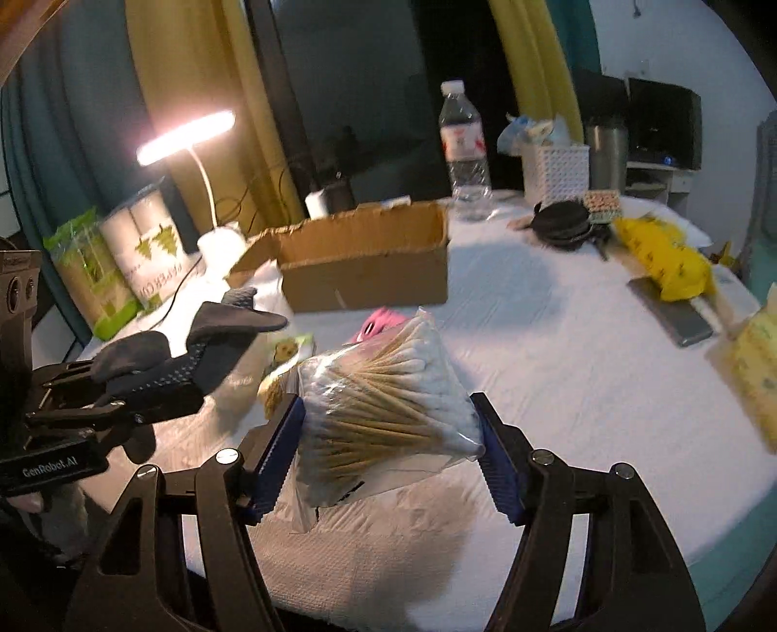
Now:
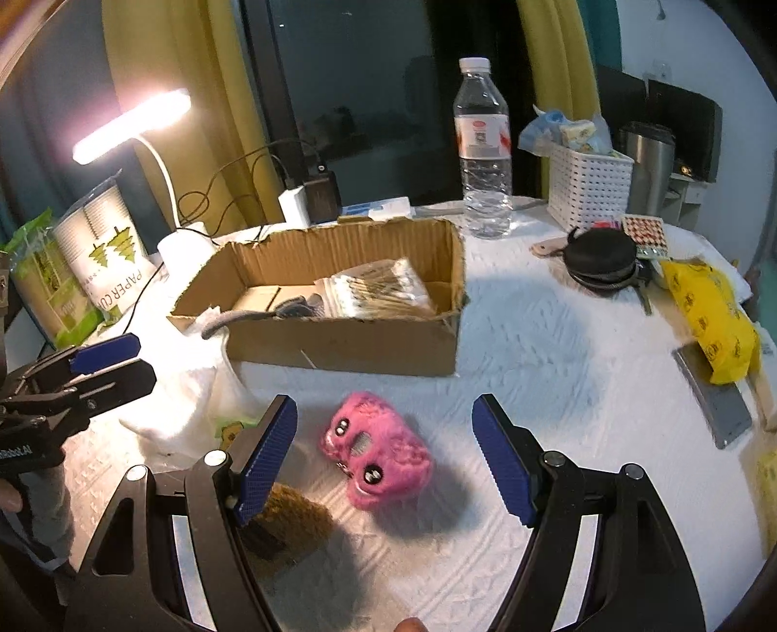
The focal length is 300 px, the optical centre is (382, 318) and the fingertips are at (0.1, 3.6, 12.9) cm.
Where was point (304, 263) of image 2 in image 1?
[330, 243]
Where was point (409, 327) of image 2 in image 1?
[412, 257]
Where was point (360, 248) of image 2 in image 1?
[374, 229]
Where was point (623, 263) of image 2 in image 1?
[577, 221]
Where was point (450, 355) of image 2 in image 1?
[443, 281]
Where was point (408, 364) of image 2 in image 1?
[413, 292]
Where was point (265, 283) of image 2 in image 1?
[298, 259]
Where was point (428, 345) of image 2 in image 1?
[426, 270]
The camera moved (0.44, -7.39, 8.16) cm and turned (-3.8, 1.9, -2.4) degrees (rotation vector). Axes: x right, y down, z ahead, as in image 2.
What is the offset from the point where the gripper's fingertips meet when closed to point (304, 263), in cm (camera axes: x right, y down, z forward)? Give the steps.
Same point in image 1: (330, 243)
Lens distortion: small
Corrected for the turn = (330, 243) rotated by (3.8, -1.9, 2.4) degrees = (322, 219)
Disparity in y = 219 − 263 = -44 px
Pixels from centre = 219 − 318 = -99 px
Depth = (focal length × move down − pixels from centre × move ahead) ÷ disparity = (300 × (-7.39) − (-99) × 8.16) ÷ (-44) = (-2217 − (-807.84)) ÷ (-44) = -1409.16 ÷ (-44) = 32.0 cm
Right of the camera ≈ -8.7 cm
Down from the camera ≈ -6.1 cm
From the fingertips = (right, down, depth) − fingertips = (-8.7, -6.1, 32.0) − (0.1, 3.6, 12.9) = (-8.8, -9.7, 19.1) cm
Between the fingers? no
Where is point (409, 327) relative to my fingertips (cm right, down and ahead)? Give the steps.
Same point in image 1: (412, 257)
Lens distortion: small
Corrected for the turn = (412, 257) rotated by (3.8, -1.9, 2.4) degrees = (405, 237)
Disparity in y = 237 − 327 = -90 px
Pixels from centre = 237 − 318 = -81 px
Depth = (focal length × move down − pixels from centre × move ahead) ÷ disparity = (300 × (-7.39) − (-81) × 8.16) ÷ (-90) = (-2217 − (-660.96)) ÷ (-90) = -1556.04 ÷ (-90) = 17.3 cm
Right of the camera = (x − centre x) × depth ÷ focal length = (409 − 382) × 17.3 ÷ 300 = 1.6 cm
Down from the camera = (y − centre y) × depth ÷ focal length = (327 − 318) × 17.3 ÷ 300 = 0.5 cm
From the fingertips = (right, down, depth) − fingertips = (1.6, 0.5, 17.3) − (0.1, 3.6, 12.9) = (1.5, -3.1, 4.4) cm
Between the fingers? no
